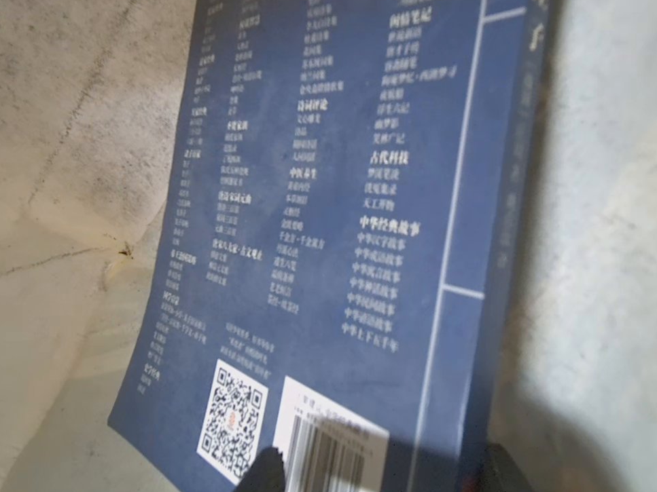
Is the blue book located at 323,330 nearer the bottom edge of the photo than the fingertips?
No.
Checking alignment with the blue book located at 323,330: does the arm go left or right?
Left.
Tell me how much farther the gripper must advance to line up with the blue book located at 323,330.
I'd say 26 millimeters.
